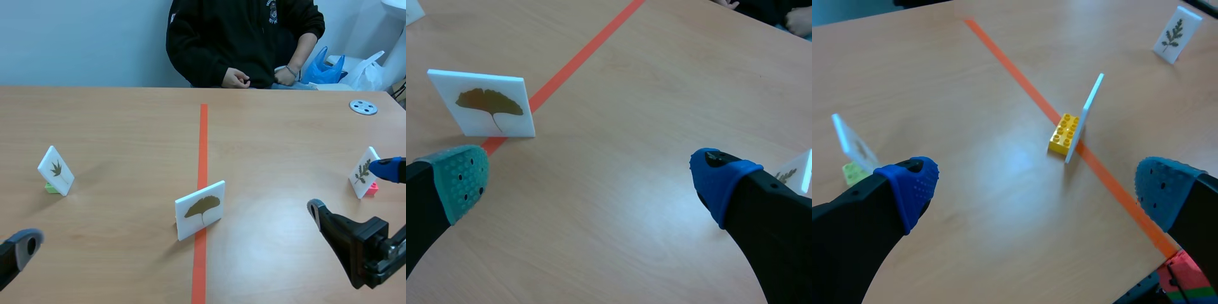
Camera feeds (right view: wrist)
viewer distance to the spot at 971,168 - 34.4 cm.
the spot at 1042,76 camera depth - 46.0 cm.
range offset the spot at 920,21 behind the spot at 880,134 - 16.0 cm.
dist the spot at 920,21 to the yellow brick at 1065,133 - 40.5 cm.
